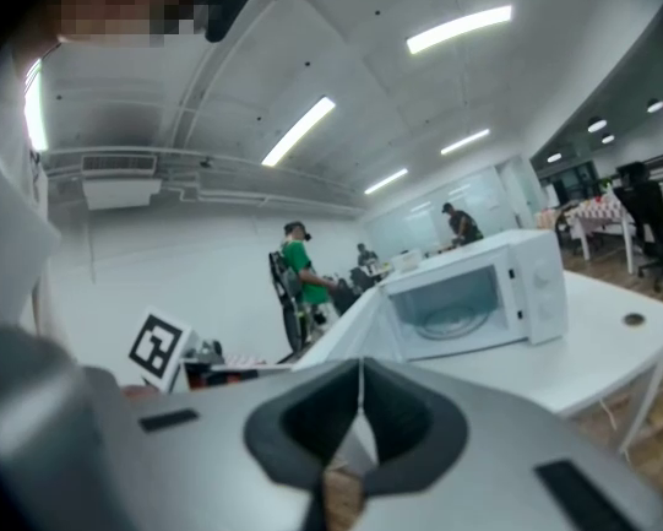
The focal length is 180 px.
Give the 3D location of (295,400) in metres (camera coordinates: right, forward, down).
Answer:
(-0.015, 0.062, 0.051)

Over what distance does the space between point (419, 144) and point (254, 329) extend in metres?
5.868

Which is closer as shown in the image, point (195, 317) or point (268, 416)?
point (268, 416)

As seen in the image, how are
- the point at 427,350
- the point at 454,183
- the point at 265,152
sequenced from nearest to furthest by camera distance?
the point at 427,350, the point at 265,152, the point at 454,183

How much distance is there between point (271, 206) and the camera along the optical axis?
3679 millimetres

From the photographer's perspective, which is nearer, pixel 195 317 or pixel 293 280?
pixel 293 280

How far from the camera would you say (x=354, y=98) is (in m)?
2.510

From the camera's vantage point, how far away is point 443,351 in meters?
0.408

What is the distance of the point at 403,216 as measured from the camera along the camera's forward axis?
16.778 ft

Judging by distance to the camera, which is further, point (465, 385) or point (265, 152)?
point (265, 152)

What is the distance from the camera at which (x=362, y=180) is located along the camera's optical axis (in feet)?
17.740

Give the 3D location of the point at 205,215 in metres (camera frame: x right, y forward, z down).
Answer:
(-2.129, 2.825, -0.831)

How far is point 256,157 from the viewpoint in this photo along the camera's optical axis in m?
3.206

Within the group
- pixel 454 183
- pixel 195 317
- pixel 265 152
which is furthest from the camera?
pixel 454 183

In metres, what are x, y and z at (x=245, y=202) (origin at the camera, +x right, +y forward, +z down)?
(-1.475, 2.998, -1.053)

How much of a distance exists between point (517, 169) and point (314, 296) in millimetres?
5953

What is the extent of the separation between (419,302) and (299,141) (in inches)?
148.96

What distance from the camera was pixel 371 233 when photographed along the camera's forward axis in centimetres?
575.0

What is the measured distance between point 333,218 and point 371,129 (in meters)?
2.514

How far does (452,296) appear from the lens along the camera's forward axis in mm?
572

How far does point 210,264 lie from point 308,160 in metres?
3.000

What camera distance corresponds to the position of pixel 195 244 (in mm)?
2600

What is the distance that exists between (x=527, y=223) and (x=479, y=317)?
544.9 centimetres
